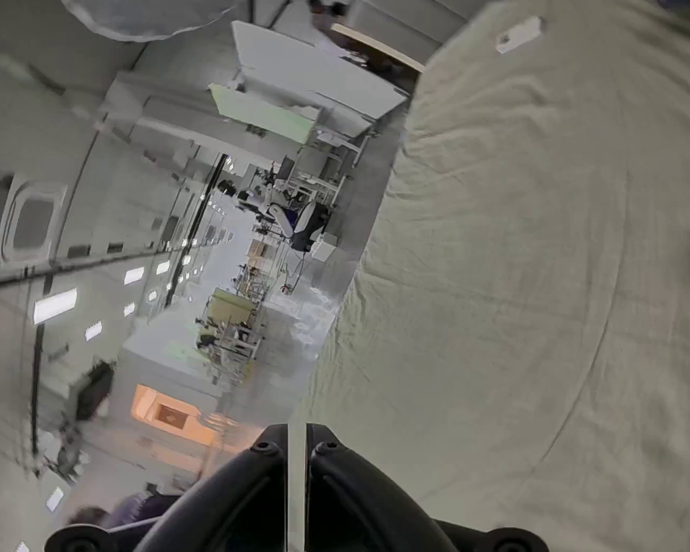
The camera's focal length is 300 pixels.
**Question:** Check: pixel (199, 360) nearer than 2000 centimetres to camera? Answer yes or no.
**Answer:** Yes

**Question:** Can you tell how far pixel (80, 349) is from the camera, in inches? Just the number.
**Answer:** 206.0

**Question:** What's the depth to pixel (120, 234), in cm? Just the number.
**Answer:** 618.0

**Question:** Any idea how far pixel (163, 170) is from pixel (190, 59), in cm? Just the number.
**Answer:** 291.1

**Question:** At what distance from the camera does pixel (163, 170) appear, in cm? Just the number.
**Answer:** 648.8

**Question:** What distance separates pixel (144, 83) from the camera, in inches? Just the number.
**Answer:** 182.6

